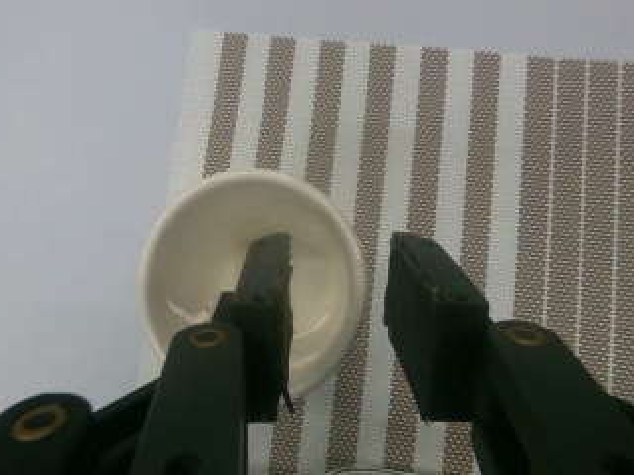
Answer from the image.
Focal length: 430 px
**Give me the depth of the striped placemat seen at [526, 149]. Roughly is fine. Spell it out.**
One hundred eighty-four millimetres

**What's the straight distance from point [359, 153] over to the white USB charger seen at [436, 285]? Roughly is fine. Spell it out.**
No white USB charger in this image

